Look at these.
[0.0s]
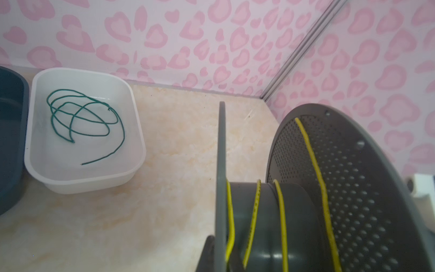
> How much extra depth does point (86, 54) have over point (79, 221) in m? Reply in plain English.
The depth offset of point (86, 54) relative to point (79, 221) is 0.167 meters.
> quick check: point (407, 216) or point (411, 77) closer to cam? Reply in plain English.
Between point (407, 216) and point (411, 77), the lens is nearest to point (407, 216).
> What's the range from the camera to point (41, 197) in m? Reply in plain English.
From where the picture was taken, point (41, 197) is about 0.286 meters away.
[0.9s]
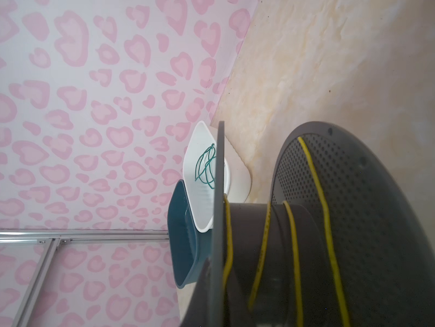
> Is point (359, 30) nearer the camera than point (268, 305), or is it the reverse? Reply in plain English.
Weighing point (359, 30) against point (268, 305) for camera distance, the nearer is point (268, 305).
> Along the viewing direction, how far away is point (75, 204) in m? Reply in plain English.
Measured from the camera, point (75, 204) is 0.623 meters away.
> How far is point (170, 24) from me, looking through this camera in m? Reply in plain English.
The estimated depth of point (170, 24) from the camera is 0.441 meters.
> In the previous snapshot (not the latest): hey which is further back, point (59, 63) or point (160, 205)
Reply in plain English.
Looking at point (59, 63) and point (160, 205), the one further back is point (59, 63).
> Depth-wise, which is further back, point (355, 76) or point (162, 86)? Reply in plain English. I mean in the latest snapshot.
As for point (355, 76) and point (162, 86), the farther away is point (162, 86).
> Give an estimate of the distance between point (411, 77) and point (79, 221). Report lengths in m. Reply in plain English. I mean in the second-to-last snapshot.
The vector from point (411, 77) to point (79, 221) has a length of 0.869 meters.
